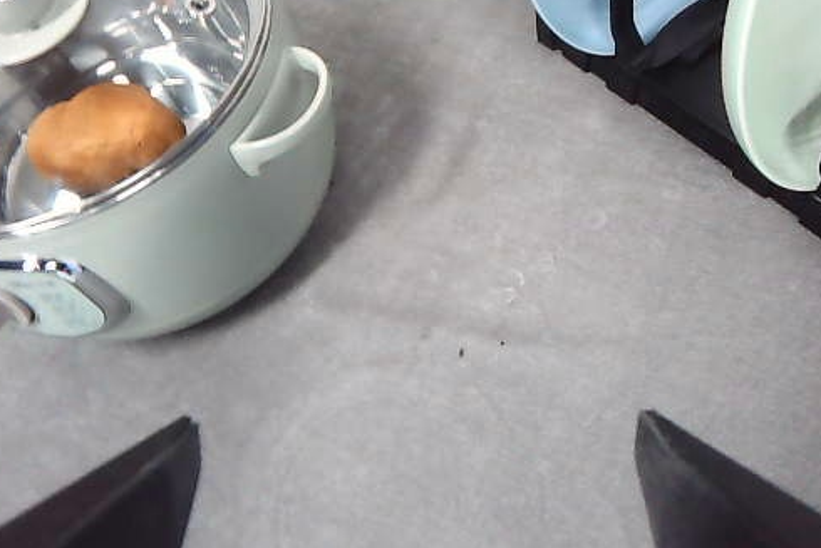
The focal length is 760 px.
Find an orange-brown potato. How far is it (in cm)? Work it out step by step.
Position in the image: (96, 138)
Edge pixels: (37, 169), (160, 104)
Size in the image = √((160 - 37)² + (169 - 104)²) = 139 px
Physical size ≈ 8.4 cm
Depth = focal length × physical size / size in the image = 760 × 8.4 / 139 = 45.9 cm
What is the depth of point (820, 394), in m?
0.385
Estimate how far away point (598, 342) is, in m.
0.420
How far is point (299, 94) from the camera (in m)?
0.416
